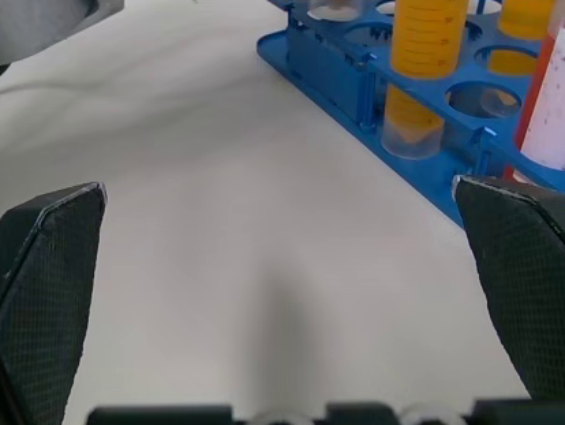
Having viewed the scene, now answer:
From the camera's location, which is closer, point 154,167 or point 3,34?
point 3,34

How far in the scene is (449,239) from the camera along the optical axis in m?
0.22

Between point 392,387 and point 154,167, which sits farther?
point 154,167

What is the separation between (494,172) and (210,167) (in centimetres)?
12.3

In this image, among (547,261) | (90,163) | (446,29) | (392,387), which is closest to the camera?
(547,261)

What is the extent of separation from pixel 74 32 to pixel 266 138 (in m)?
0.11

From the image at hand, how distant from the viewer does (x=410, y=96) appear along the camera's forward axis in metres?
0.22

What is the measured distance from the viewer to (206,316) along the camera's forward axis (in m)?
0.19

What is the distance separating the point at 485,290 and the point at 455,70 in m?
0.16

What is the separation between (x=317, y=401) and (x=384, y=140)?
131 mm

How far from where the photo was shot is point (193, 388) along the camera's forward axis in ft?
0.56

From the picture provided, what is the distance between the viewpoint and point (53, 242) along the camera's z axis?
0.08 metres

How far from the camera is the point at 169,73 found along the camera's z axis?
0.33 metres

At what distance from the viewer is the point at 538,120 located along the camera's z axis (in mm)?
175

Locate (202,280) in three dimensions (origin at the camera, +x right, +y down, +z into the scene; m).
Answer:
(-0.030, 0.026, 0.203)

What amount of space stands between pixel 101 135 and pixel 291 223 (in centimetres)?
11.9

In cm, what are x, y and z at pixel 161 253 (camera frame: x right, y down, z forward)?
(-4.8, 1.6, 21.3)

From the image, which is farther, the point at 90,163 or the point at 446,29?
the point at 90,163

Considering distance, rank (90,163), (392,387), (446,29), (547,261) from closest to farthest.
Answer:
(547,261), (392,387), (446,29), (90,163)

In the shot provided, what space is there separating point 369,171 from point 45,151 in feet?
0.53

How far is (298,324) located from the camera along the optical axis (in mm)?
189

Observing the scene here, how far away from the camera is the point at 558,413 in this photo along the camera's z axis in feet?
0.17

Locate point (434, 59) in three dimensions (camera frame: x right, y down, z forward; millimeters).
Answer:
(61, -61, 220)
